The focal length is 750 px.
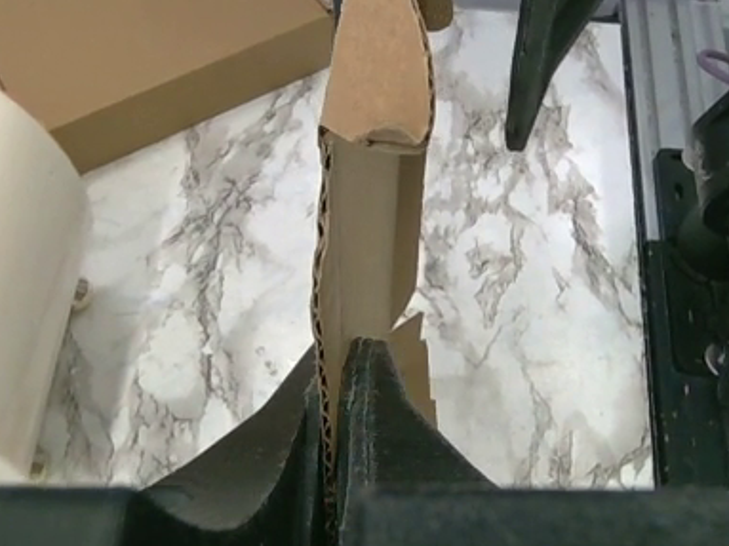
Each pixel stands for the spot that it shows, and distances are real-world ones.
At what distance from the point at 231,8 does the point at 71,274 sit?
0.285m

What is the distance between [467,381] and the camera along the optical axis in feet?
1.705

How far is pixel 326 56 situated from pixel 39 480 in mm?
403

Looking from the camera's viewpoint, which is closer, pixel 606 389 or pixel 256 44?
pixel 606 389

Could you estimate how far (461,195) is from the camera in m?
0.598

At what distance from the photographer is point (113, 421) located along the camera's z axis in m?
0.502

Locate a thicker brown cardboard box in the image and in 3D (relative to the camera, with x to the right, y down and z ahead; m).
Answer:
(147, 18), at (-0.175, -0.206, 0.603)

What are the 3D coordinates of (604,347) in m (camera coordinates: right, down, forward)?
(0.173, 0.054, 0.534)

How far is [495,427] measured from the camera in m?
0.504

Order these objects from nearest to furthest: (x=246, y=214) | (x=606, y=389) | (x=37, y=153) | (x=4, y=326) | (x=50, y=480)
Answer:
(x=4, y=326)
(x=37, y=153)
(x=50, y=480)
(x=606, y=389)
(x=246, y=214)

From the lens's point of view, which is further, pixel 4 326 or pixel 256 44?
pixel 256 44

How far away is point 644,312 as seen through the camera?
55.0 cm

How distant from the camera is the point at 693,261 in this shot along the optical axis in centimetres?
54.5

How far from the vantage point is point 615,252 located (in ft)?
1.881

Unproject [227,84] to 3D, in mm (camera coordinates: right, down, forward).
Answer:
(-112, -154, 609)

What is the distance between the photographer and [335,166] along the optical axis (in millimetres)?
110

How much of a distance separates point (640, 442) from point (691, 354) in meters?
0.077

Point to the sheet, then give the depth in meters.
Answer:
(375,86), 0.114 meters

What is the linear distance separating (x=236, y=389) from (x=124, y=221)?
16.8 cm
